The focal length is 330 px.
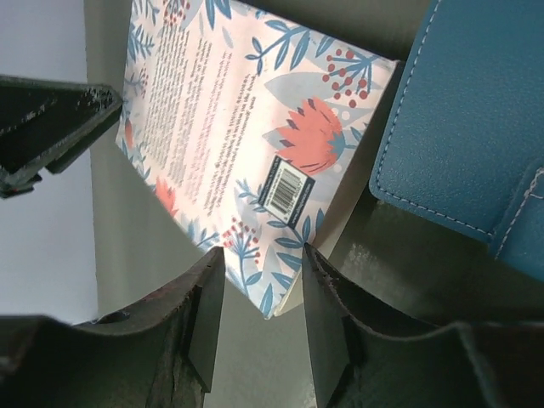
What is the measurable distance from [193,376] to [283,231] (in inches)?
3.15

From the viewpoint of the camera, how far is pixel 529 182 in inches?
3.29

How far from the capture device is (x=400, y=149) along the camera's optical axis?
106mm

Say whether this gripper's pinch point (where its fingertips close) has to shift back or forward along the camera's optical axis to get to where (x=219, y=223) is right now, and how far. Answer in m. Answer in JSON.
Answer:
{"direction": "forward", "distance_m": 0.030}

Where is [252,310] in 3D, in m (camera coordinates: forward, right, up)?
(0.221, -0.013, -0.069)

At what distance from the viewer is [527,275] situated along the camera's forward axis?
10.7 cm

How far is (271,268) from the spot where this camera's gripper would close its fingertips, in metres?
0.015

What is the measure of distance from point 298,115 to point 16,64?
1.258 feet

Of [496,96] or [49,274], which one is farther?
[49,274]

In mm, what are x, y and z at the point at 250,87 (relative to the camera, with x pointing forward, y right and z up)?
(153, -10, 55)

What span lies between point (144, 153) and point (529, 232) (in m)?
0.220

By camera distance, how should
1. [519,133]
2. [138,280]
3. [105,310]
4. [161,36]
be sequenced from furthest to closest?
[105,310], [138,280], [161,36], [519,133]

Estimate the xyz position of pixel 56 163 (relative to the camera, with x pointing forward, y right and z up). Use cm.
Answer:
(25.1, -16.4, 3.3)

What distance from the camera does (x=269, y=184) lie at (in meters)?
0.153

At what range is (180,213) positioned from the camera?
0.205m

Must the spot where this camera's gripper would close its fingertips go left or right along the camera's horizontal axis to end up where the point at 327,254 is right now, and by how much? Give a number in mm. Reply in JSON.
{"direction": "right", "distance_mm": 31}

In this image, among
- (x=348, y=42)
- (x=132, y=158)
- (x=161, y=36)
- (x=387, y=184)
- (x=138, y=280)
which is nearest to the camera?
(x=387, y=184)

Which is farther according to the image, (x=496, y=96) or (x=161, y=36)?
(x=161, y=36)

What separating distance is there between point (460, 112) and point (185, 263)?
23.4 centimetres

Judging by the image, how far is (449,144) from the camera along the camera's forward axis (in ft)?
0.314

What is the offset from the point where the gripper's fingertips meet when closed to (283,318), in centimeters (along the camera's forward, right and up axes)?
(5.1, 1.1, -4.7)

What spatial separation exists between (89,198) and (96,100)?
0.305 meters

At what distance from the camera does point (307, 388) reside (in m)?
0.195

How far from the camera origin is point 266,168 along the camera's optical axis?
153 millimetres

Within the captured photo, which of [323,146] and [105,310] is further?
[105,310]

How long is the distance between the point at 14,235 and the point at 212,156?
399 mm

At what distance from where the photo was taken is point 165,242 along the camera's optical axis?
298 millimetres
